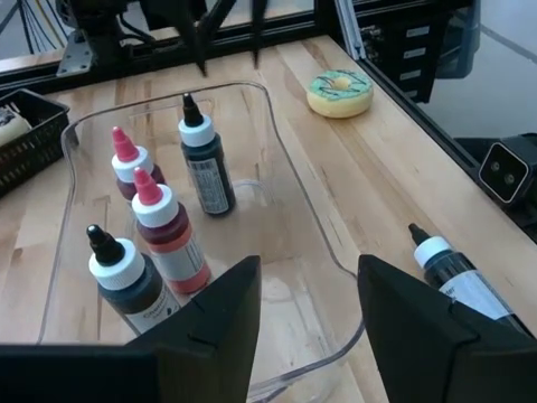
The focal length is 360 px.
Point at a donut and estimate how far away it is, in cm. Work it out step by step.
Position in the image: (339, 96)
Endpoints: (309, 90), (371, 97)
Apparent span = √((371 - 309)² + (97 - 90)²) = 62 px
Physical span ≈ 7.7 cm
Distance = focal length · physical span / apparent span = 360 · 7.7 / 62 = 44.7 cm
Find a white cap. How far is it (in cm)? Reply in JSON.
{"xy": [115, 275], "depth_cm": 20.2}
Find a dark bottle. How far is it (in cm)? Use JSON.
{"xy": [453, 275], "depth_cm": 25.4}
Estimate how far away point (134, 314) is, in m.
0.222
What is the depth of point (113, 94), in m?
0.544
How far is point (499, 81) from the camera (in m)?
1.952
